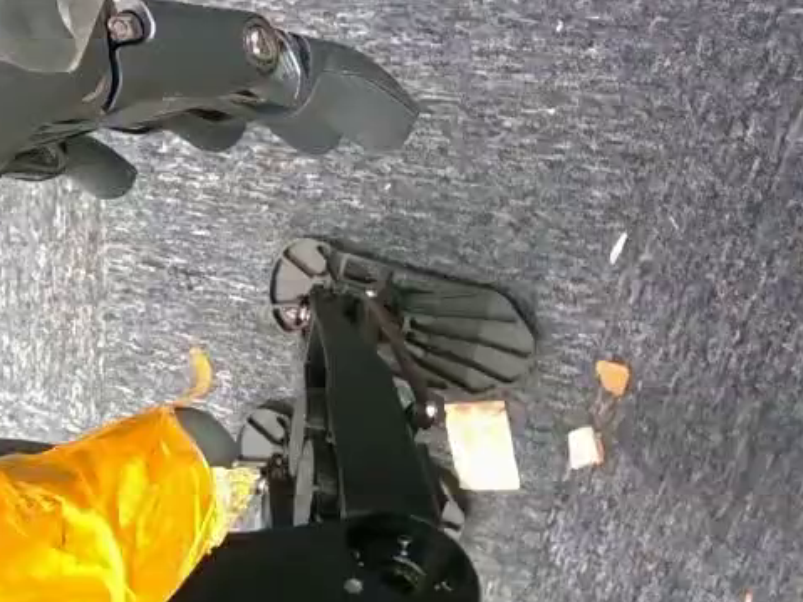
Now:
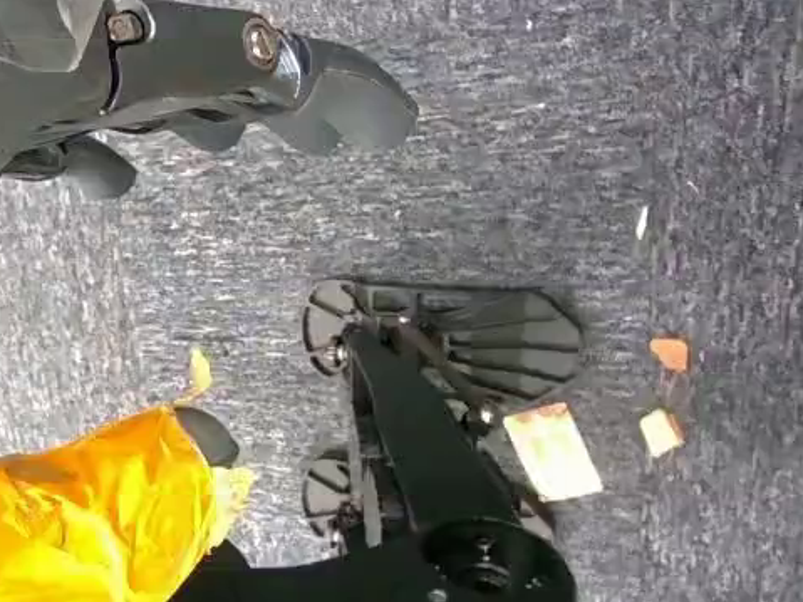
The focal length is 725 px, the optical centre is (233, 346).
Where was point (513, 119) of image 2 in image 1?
[521, 118]
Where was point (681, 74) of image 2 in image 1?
[692, 111]
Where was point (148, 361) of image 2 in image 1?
[111, 279]
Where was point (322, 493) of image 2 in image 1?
[257, 441]
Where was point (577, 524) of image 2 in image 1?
[488, 514]
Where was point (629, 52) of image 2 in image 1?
[648, 78]
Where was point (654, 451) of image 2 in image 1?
[574, 464]
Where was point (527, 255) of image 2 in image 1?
[502, 255]
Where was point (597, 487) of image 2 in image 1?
[515, 485]
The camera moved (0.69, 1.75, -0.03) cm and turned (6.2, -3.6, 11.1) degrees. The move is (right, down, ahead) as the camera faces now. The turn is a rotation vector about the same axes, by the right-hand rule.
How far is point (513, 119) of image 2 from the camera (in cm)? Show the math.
Match in image 1: (521, 118)
Lens distortion: small
Corrected for the turn = (521, 118) rotated by (-6.2, 3.6, -11.1) degrees = (523, 142)
Shift in y = 142 - 119 = 23 px
Pixels from centre = 142 - 346 = -204 px
Depth = (focal length · move down - pixels from centre · move ahead) / shift = (725 · 1.75 - (-204) · (-0.03)) / 23 = (1268.75 - 6.12) / 23 = 1262.63 / 23 = 54.9 cm
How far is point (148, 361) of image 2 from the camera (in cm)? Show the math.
Match in image 1: (111, 279)
Lens distortion: small
Corrected for the turn = (111, 279) rotated by (-6.2, 3.6, -11.1) degrees = (154, 377)
Shift in y = 377 - 361 = 16 px
Pixels from centre = 377 - 346 = 31 px
Depth = (focal length · move down - pixels from centre · move ahead) / shift = (725 · 1.75 - 31 · (-0.03)) / 16 = (1268.75 - (-0.93)) / 16 = 1269.68 / 16 = 79.4 cm
